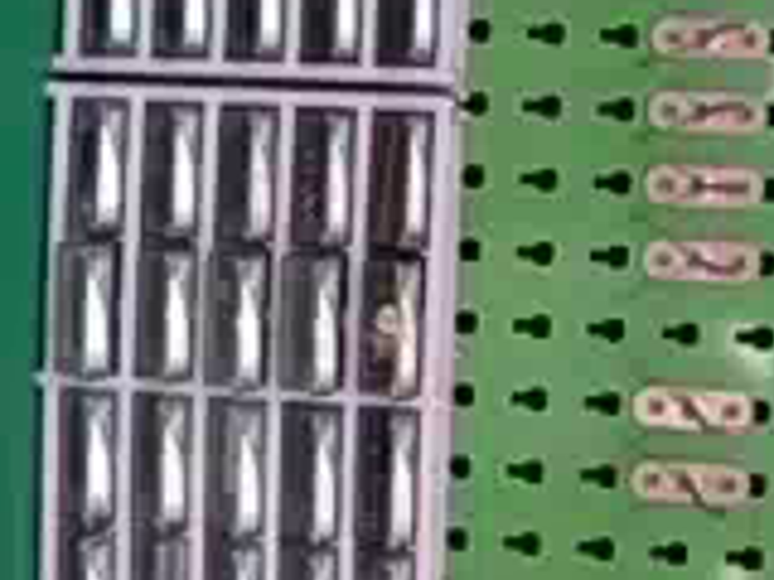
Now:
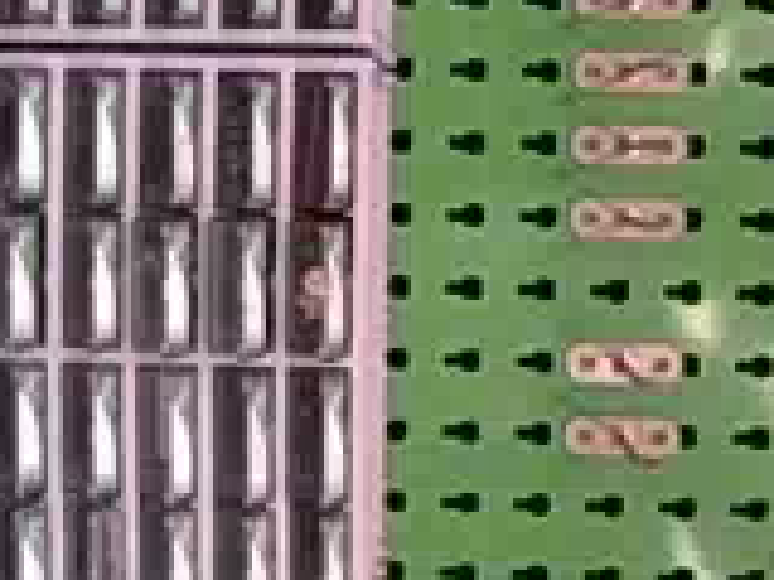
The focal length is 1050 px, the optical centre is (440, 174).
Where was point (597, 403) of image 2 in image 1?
[665, 448]
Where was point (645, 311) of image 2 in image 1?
[716, 356]
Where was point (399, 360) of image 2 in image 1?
[464, 396]
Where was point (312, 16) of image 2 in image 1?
[391, 54]
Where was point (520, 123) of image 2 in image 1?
[593, 161]
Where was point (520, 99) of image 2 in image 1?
[594, 137]
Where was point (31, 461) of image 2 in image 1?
[100, 490]
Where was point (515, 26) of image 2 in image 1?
[591, 64]
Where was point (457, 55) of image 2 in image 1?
[531, 91]
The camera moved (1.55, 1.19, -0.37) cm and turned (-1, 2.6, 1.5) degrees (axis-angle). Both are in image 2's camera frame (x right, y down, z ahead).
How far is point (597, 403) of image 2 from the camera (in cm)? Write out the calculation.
In image 1: (665, 448)
Lens distortion: small
Without the rotation = (665, 448) rotated by (1, -2.6, -1.5) degrees = (621, 421)
Parallax in x = 621 − 597 = 24 px
Pixels from centre = 621 − 440 = 181 px
Depth = (focal length × move right − pixels from centre × move ahead) / parallax = (1050 × 1.55 − 181 × (-0.37)) / 24 = (1627.5 − (-66.97)) / 24 = 1694.47 / 24 = 70.6 cm
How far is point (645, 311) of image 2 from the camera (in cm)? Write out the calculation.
In image 1: (716, 356)
Lens distortion: small
Without the rotation = (716, 356) rotated by (1, -2.6, -1.5) degrees = (669, 329)
Parallax in x = 669 − 645 = 24 px
Pixels from centre = 669 − 440 = 229 px
Depth = (focal length × move right − pixels from centre × move ahead) / parallax = (1050 × 1.55 − 229 × (-0.37)) / 24 = (1627.5 − (-84.73)) / 24 = 1712.23 / 24 = 71.3 cm
